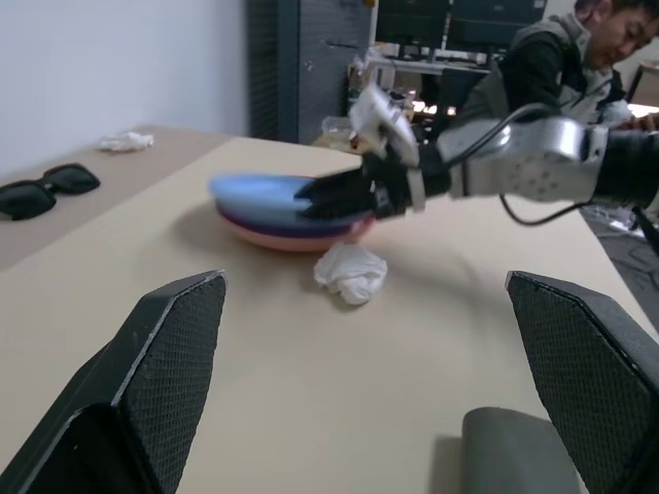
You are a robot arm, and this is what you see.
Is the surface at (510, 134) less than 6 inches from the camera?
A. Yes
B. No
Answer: B
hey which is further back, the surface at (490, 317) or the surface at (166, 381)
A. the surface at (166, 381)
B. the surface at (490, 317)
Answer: B
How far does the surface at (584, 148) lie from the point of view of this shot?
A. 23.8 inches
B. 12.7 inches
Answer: B
